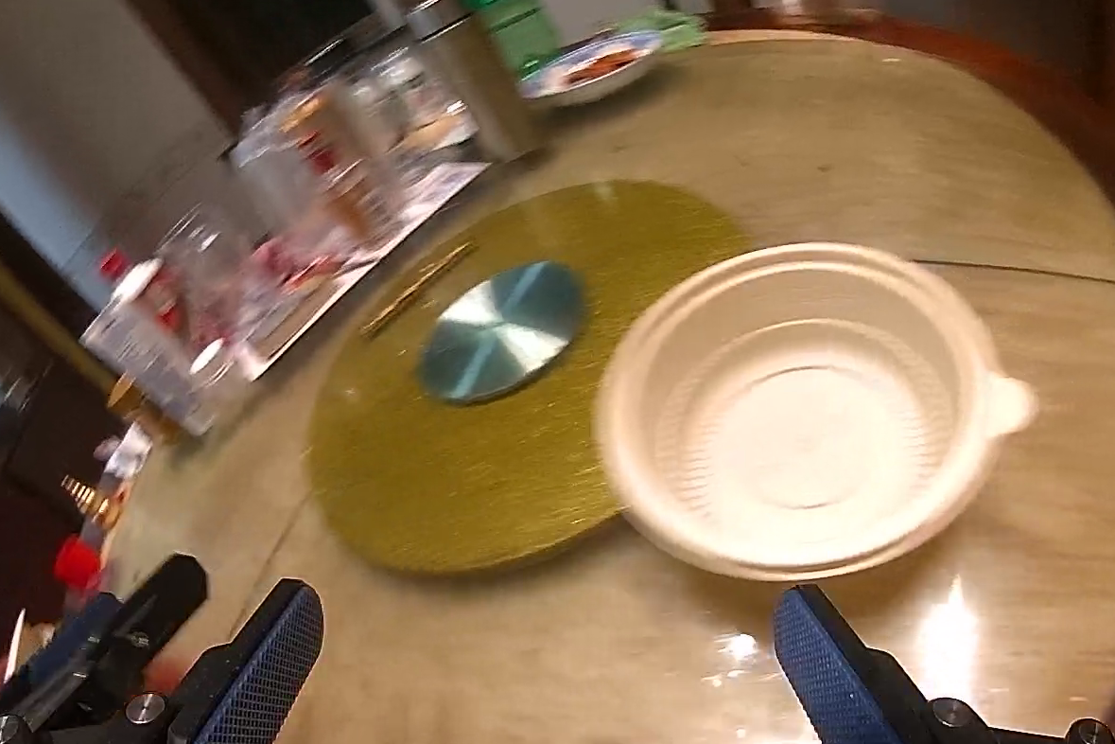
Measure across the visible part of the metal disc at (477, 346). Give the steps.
Physical size: about 11.6 cm
Edges: (420, 378), (581, 289)
Apparent size = sqrt((581 - 420)^2 + (378 - 289)^2) = 184 px
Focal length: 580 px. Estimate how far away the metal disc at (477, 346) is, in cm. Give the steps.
Depth = focal length * physical size / apparent size = 580 * 11.6 / 184 = 36.6 cm
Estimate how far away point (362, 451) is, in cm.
36.1
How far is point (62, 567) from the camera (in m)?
0.483
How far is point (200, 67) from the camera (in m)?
1.139
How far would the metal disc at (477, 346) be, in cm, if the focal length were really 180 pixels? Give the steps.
Depth = focal length * physical size / apparent size = 180 * 11.6 / 184 = 11.3 cm
